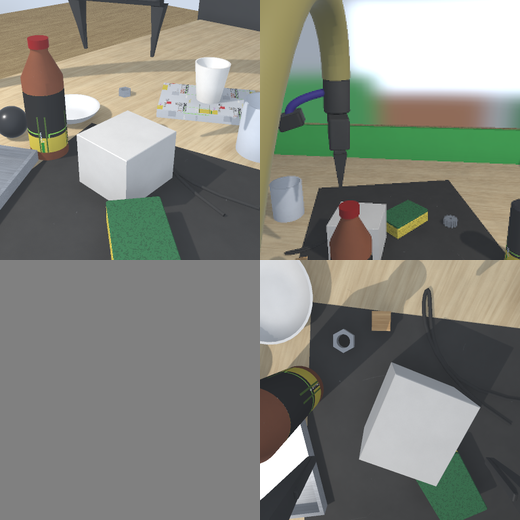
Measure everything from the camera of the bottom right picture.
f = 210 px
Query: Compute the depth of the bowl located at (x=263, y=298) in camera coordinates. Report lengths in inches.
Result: Around 10.0 in
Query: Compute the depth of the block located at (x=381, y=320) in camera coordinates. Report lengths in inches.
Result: Around 9.9 in
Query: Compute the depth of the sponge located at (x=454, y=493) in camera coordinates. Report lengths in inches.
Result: Around 12.2 in
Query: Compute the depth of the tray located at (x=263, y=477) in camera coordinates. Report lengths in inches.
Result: Around 12.7 in
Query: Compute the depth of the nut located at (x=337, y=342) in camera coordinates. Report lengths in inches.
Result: Around 10.5 in
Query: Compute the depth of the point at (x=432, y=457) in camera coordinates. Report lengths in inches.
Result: Around 9.2 in
